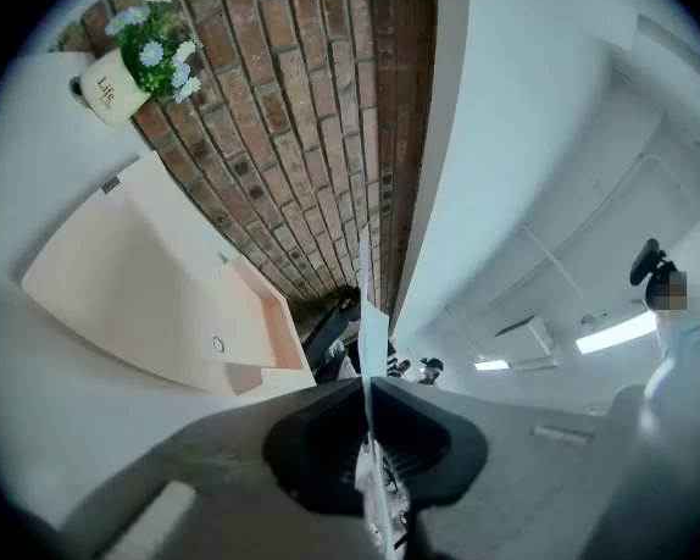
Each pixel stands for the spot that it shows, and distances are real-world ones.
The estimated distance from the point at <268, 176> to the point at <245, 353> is 0.417 metres.
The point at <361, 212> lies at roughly 0.676 metres from the camera.
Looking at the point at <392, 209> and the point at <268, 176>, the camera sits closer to the point at <268, 176>.
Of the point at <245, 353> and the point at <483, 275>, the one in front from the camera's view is the point at <245, 353>.
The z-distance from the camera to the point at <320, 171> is 0.475 metres.
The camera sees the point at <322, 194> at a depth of 0.538 metres.
